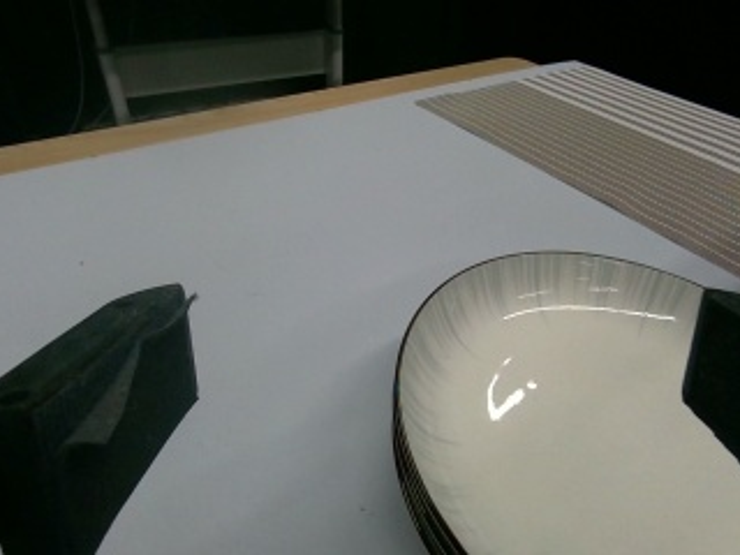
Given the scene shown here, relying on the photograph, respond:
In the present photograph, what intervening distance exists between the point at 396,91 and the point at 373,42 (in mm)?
1309

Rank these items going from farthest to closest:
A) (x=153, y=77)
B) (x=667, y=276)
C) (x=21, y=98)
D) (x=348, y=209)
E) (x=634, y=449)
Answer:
(x=153, y=77), (x=21, y=98), (x=348, y=209), (x=667, y=276), (x=634, y=449)

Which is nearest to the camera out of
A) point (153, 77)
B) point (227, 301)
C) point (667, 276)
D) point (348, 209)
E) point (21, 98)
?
point (667, 276)

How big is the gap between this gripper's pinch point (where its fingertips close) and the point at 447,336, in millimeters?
109

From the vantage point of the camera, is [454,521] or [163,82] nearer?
[454,521]

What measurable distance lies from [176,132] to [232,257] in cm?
20.7

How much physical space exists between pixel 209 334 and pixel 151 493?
0.276 feet

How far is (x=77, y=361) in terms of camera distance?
0.067 metres

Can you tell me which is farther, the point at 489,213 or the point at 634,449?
the point at 489,213

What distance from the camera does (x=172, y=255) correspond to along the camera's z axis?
0.305 meters

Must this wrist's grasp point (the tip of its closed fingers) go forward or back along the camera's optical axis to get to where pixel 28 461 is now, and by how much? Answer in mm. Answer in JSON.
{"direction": "back", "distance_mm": 54}

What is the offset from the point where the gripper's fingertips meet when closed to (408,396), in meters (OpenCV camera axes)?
(0.000, 0.037, 0.075)

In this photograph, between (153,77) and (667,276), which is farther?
(153,77)

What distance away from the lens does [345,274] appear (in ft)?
0.983

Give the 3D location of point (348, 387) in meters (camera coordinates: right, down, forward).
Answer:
(-0.010, 0.051, 0.236)

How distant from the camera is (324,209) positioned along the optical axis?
1.158 feet

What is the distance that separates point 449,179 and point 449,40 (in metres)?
1.194

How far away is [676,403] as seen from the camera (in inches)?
8.73

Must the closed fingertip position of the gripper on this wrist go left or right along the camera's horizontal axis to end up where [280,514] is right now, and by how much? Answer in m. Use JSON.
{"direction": "left", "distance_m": 0.047}

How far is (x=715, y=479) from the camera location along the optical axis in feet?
0.635

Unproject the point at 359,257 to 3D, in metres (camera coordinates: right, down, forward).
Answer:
(-0.006, -0.012, 0.312)

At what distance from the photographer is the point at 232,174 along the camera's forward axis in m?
0.383

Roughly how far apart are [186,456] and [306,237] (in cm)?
16.0

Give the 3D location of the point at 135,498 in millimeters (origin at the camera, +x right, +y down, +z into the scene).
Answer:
(-88, 83, 191)

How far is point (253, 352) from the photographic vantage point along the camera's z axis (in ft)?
0.818

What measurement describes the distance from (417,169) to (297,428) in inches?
9.80

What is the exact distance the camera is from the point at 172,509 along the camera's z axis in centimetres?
18.9
